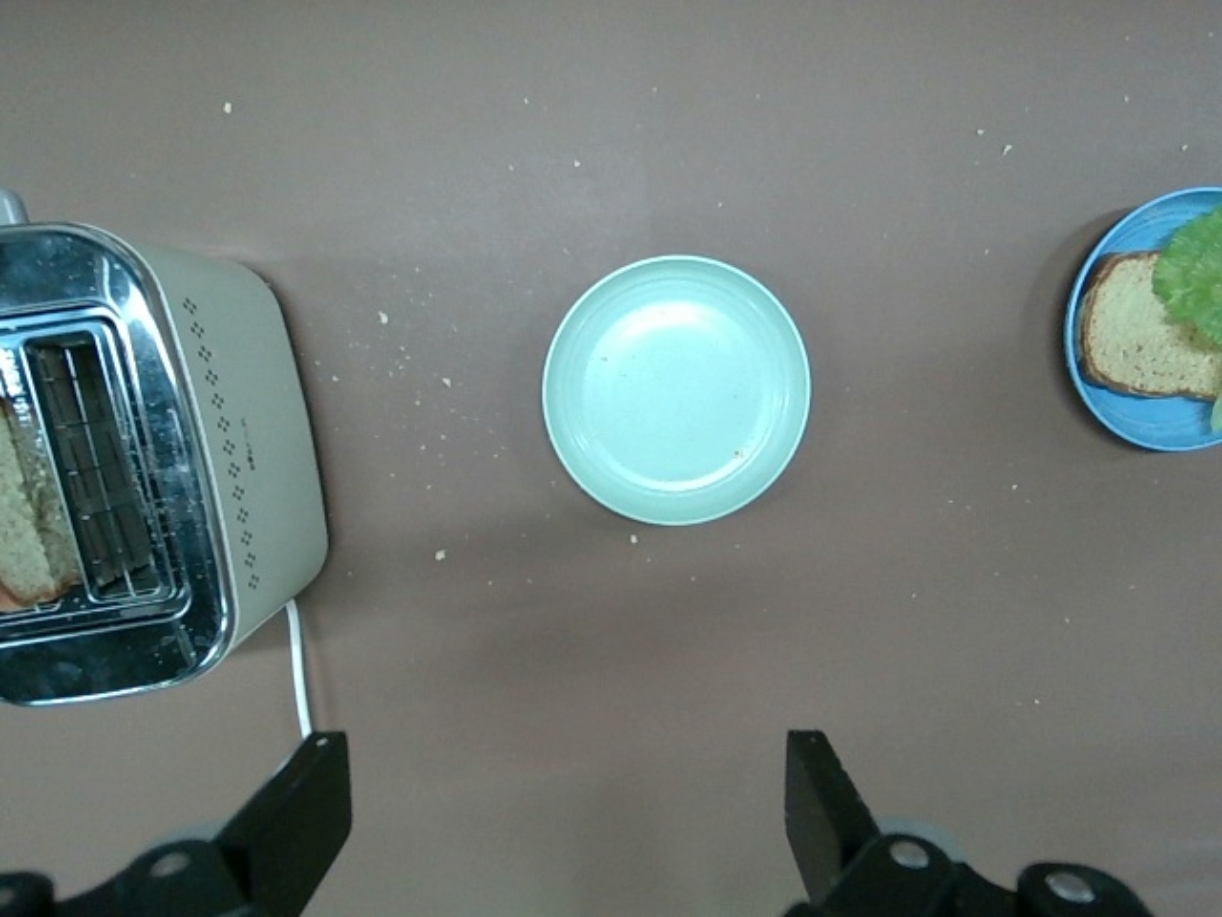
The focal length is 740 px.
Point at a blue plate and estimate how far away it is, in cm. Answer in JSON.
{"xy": [676, 373], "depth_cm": 56.3}
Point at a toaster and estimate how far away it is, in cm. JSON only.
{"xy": [155, 405], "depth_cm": 37.3}
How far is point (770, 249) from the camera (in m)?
0.557
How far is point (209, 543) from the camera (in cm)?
39.0
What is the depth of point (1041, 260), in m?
0.569
